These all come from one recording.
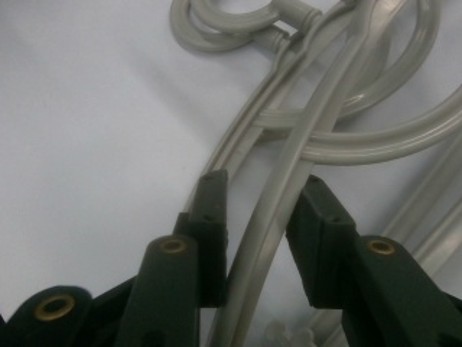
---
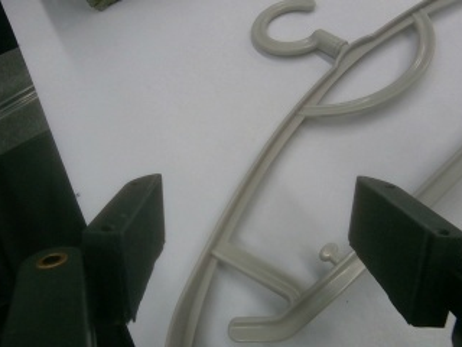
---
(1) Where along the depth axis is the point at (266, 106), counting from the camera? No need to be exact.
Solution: I'd say 0.22m.
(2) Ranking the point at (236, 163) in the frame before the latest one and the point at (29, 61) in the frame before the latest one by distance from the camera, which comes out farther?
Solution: I'd go with the point at (29, 61) in the frame before the latest one.
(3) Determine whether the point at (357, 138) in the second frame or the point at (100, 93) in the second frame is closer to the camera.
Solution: It's the point at (357, 138) in the second frame.
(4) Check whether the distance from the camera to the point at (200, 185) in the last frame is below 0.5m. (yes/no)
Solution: yes
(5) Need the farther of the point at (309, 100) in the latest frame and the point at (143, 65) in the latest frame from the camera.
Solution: That's the point at (143, 65) in the latest frame.
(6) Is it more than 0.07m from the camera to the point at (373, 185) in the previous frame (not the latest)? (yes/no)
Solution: yes
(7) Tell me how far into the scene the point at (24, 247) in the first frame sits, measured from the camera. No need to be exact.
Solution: 0.17m or so.
